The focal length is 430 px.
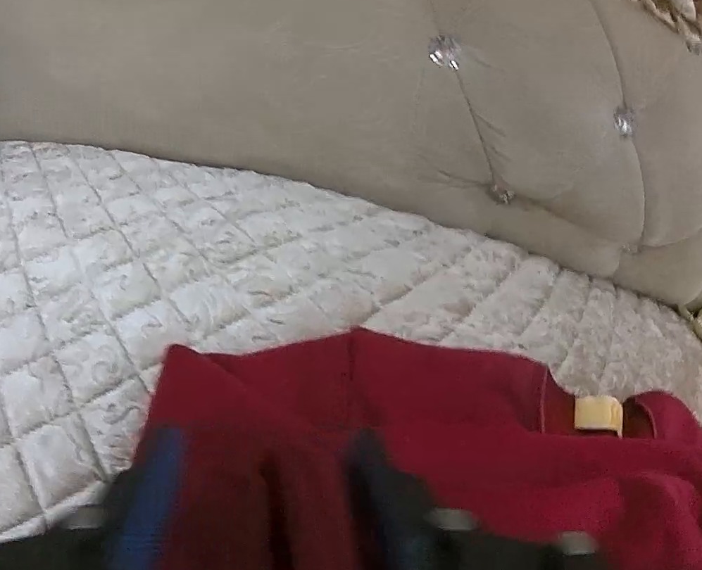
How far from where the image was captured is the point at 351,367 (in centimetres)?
18.2

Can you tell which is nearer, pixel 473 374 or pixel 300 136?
pixel 473 374

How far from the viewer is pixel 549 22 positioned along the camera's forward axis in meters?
0.256

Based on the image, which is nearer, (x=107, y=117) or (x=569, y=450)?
(x=569, y=450)

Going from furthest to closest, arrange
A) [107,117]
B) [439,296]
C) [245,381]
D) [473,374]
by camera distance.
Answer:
[107,117] → [439,296] → [473,374] → [245,381]

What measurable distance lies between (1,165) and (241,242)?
232 mm

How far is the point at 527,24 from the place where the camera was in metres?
0.258

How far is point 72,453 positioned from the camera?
0.438 feet

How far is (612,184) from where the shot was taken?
12.25 inches

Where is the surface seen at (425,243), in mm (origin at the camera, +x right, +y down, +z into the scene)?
(54, -30, 305)

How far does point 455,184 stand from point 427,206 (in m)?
0.029

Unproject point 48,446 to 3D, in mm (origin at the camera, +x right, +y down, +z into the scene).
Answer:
(-118, 64, 131)

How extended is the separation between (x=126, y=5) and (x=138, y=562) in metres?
0.361

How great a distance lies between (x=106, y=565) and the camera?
2.15 inches

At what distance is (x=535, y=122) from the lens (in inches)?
11.49

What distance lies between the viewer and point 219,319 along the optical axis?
7.94 inches

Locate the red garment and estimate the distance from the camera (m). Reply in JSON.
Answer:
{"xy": [527, 441], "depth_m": 0.167}

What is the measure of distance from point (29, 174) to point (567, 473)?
39.2 centimetres
